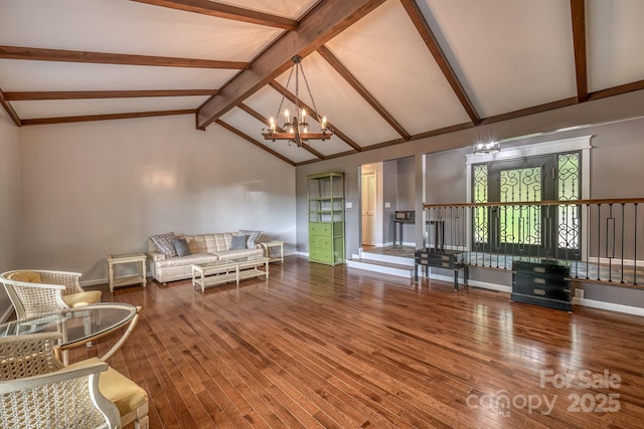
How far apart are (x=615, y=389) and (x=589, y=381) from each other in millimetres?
146

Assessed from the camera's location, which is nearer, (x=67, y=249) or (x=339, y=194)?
(x=67, y=249)

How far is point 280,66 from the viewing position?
3.74m

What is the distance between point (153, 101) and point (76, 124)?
1425mm

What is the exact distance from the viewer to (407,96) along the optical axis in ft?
14.8

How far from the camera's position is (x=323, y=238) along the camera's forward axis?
7113mm

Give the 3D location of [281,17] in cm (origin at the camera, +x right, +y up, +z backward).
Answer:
(-46, 224, -321)

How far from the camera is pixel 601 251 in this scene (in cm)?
493

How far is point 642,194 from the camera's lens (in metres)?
4.46

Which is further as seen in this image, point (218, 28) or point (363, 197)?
point (363, 197)

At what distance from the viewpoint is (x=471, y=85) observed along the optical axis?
3.97 metres

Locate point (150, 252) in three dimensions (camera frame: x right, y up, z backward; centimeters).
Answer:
(-344, -77, -566)

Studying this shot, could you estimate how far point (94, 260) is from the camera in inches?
209

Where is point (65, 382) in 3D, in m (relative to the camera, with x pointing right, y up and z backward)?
(-1.12, -0.73, -1.23)

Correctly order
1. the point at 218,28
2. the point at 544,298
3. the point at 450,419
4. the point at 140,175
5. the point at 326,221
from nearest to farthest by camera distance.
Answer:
the point at 450,419 → the point at 218,28 → the point at 544,298 → the point at 140,175 → the point at 326,221

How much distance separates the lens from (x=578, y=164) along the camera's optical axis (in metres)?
5.08

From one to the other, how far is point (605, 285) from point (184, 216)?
7.38 meters

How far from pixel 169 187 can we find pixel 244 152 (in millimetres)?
2065

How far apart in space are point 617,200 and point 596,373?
7.07 feet

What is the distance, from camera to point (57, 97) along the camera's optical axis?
12.9 ft

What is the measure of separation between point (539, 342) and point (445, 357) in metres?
1.12

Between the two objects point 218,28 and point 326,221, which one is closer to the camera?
point 218,28

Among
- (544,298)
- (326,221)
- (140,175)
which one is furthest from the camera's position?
(326,221)
